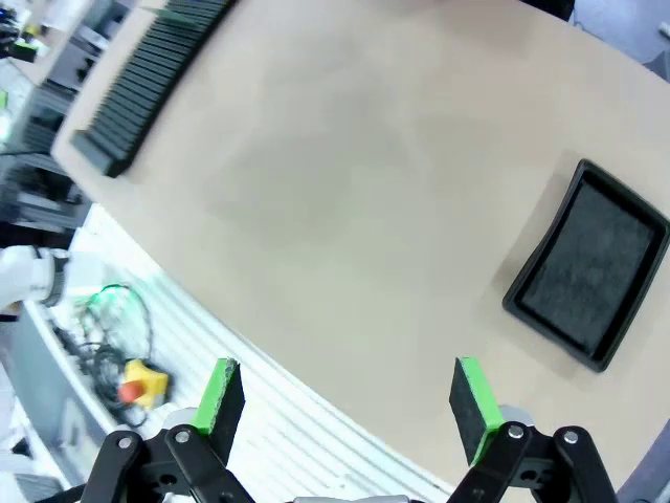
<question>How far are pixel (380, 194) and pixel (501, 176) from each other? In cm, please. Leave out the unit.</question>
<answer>14.2</answer>
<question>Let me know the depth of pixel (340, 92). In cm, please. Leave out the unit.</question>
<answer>45.9</answer>
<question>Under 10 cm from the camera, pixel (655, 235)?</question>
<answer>no</answer>
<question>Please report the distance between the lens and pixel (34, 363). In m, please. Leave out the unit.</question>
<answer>0.773</answer>
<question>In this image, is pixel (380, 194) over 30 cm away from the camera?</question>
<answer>yes</answer>
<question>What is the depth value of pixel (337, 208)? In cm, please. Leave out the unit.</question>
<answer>44.6</answer>
